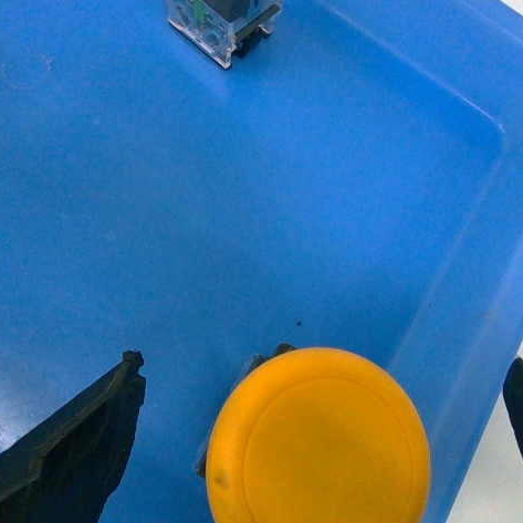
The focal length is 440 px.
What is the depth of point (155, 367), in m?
0.139
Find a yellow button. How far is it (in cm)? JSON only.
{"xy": [318, 441], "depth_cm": 7.0}
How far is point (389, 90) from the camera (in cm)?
18.5
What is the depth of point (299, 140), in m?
0.171
